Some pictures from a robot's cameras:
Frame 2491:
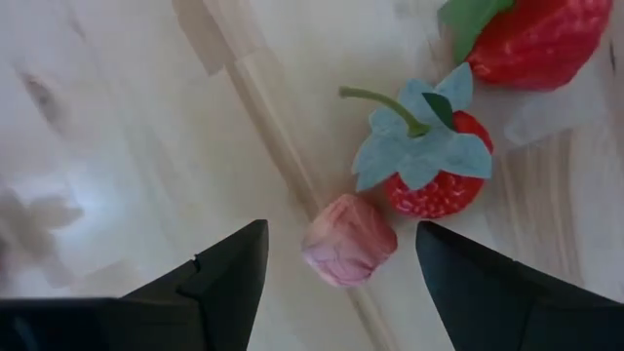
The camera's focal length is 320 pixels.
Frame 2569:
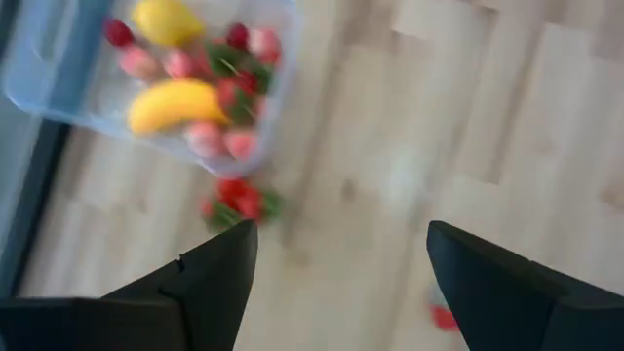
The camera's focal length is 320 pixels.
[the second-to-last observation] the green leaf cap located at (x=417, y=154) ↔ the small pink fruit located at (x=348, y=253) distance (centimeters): 3.8
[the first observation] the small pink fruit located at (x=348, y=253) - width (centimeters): 2.9
